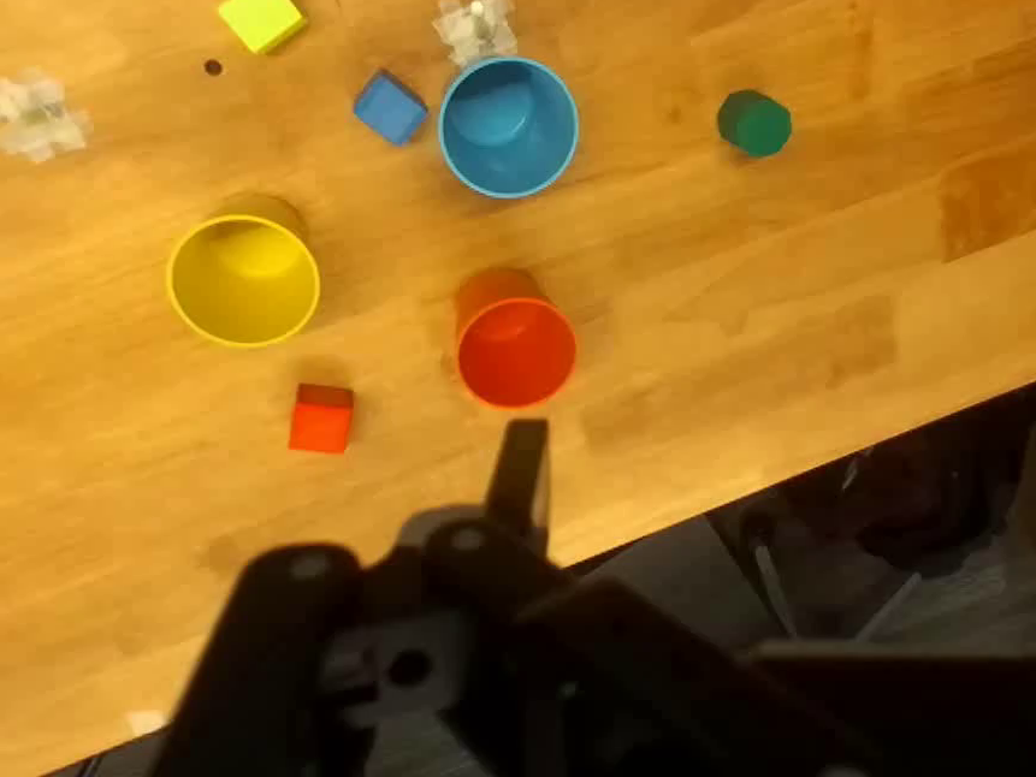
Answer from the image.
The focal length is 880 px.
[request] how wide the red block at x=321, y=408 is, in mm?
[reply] Looks like 37 mm.
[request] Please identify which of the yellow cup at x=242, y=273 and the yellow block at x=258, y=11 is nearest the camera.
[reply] The yellow block, I think.
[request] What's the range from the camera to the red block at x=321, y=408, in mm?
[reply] Roughly 588 mm.
